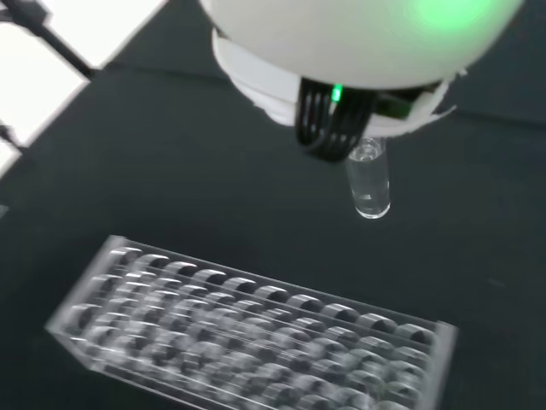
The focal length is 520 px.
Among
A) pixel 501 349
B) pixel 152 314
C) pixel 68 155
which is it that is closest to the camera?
pixel 501 349

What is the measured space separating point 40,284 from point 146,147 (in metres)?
0.179

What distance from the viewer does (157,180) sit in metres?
0.529

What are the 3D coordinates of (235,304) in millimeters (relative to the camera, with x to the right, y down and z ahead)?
(-33, 80, 423)

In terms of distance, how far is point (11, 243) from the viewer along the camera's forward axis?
1.635 ft

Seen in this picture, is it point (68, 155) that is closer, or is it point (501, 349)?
point (501, 349)

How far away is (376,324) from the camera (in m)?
0.398

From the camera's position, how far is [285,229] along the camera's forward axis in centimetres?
47.0

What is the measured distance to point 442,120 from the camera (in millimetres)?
533

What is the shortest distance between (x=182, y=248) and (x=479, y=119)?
0.319 metres

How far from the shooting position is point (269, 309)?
0.417m

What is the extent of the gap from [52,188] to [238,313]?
25.7 cm

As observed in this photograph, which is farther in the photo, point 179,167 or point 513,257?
point 179,167

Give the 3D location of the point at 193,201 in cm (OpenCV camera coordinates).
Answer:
(-8.0, -0.5, 50.5)

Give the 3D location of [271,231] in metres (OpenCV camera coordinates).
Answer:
(-0.003, 0.024, 0.470)

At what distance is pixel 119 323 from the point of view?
1.395 feet

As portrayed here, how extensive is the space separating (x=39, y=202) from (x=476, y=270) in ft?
1.368

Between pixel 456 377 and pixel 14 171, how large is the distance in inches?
18.84

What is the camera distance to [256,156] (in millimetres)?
533

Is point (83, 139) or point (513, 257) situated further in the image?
point (83, 139)

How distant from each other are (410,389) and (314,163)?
234 millimetres

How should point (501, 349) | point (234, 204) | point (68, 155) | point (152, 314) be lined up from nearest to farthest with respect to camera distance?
1. point (501, 349)
2. point (152, 314)
3. point (234, 204)
4. point (68, 155)

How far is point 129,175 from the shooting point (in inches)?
21.25
